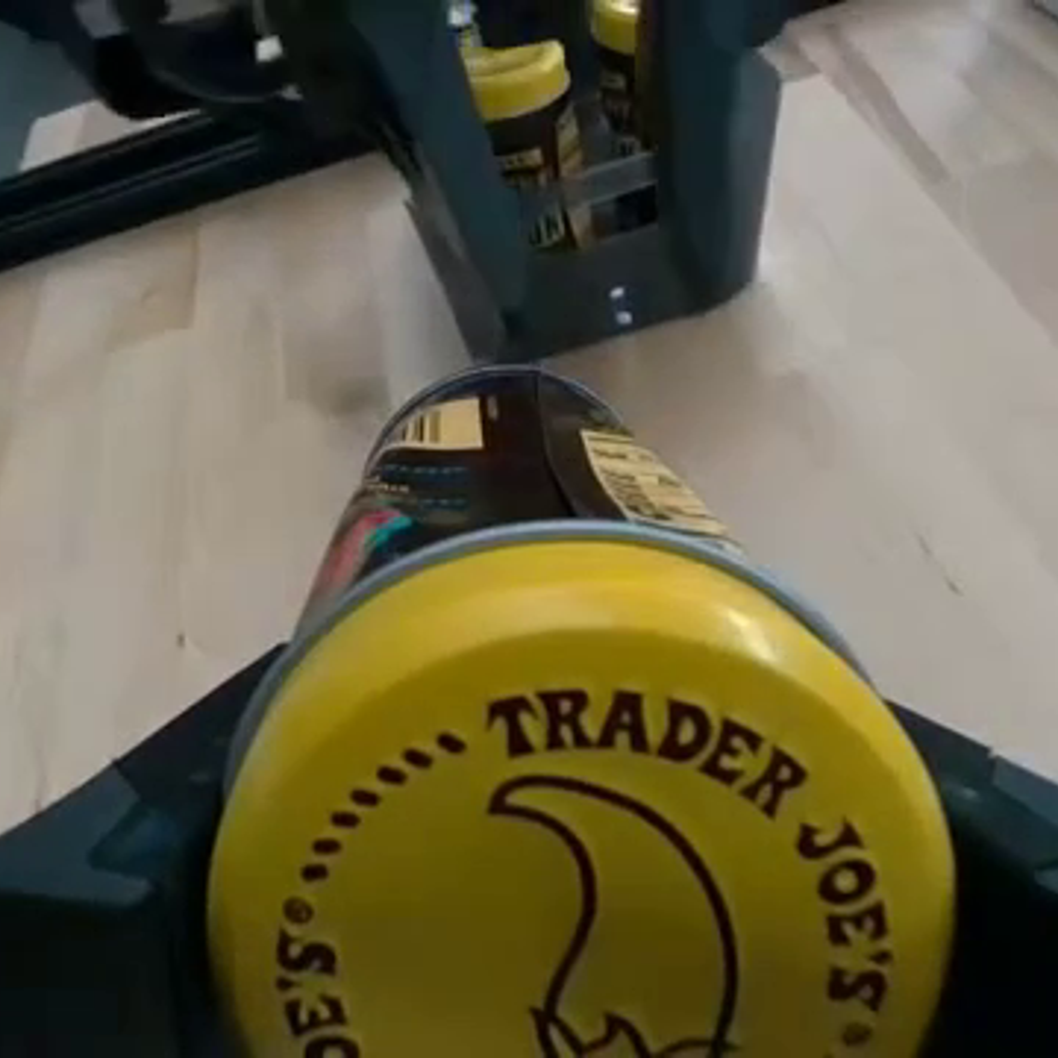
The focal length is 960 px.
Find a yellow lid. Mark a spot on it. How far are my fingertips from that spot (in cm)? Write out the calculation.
Where the fingertips would meet: pixel (505, 693), depth ~ 10.9 cm
Yellow lid: pixel (583, 847), depth ~ 5.8 cm
Ahead = object depth - fingertip depth = 5.8 - 10.9 = -5.1 cm
Right of the fingertips ~ 0.0 cm
Down from the fingertips ~ 0.1 cm
Distance = sqrt(ahead**2 + right**2 + down**2) = sqrt((-5.1)**2 + 0.0**2 + 0.1**2) = 5.1 cm
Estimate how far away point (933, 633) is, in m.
0.28
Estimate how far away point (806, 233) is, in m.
0.39
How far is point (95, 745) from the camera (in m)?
0.33
